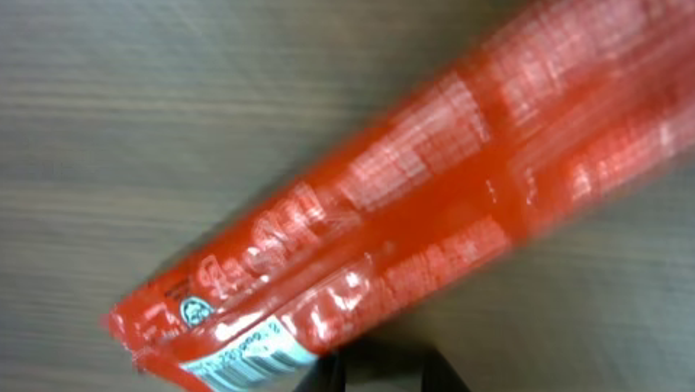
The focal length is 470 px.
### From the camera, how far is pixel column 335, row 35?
Roughly 0.071 m.

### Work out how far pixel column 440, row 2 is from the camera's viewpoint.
Somewhere near 0.066 m.

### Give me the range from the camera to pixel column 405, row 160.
About 0.067 m from the camera.

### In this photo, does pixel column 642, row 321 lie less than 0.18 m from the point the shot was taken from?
yes

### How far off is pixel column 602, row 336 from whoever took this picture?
Close to 0.083 m.

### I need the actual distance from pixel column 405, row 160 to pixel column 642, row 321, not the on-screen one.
Roughly 0.055 m.

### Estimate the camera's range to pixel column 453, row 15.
Close to 0.066 m.

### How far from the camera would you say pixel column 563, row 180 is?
Looks like 0.062 m.

